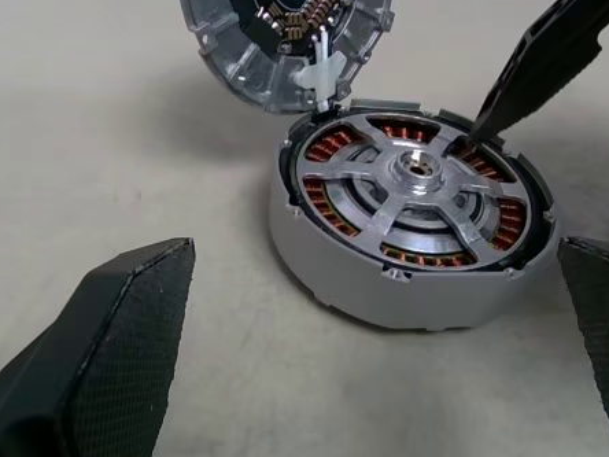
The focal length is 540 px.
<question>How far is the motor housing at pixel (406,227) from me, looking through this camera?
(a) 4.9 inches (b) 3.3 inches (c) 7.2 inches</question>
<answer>a</answer>
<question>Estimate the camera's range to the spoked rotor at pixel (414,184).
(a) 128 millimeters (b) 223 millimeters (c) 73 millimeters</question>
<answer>a</answer>
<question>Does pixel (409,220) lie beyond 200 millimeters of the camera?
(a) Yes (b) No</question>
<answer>b</answer>
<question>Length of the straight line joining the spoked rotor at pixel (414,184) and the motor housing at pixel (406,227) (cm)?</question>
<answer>1.1 centimeters</answer>
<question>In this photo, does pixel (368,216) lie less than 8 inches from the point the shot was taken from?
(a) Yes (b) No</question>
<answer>a</answer>
